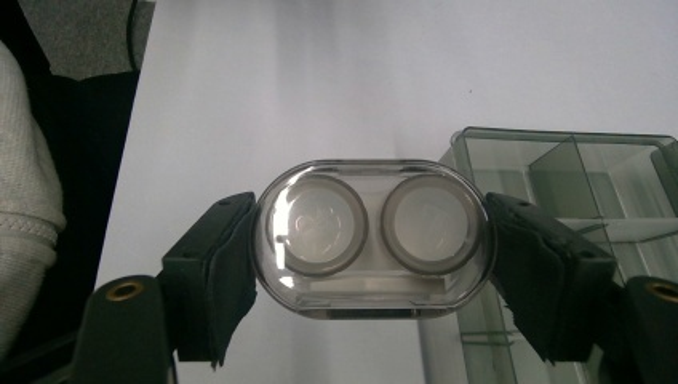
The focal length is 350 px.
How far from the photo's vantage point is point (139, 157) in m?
0.183

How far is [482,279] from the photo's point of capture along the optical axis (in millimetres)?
77

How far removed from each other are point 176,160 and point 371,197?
0.143 meters

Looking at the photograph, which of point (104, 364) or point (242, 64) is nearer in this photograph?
point (104, 364)

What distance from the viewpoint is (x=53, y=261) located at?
17.7 cm

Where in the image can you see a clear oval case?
(373,239)

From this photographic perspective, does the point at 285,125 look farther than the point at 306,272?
Yes

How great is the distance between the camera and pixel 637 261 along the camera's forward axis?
205mm

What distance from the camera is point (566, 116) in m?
0.243

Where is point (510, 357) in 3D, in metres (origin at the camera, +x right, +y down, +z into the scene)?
(0.066, 0.064, 0.132)

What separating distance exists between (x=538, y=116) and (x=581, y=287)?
213mm

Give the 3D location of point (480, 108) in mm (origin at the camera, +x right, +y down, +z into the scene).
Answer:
(95, -56, 233)

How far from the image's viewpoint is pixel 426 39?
0.815 feet

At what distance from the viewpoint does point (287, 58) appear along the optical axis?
22.2 centimetres

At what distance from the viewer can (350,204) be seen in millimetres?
77

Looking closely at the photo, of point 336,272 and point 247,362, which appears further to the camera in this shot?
point 247,362

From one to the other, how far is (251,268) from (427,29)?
0.234m

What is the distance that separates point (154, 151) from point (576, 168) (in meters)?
0.221
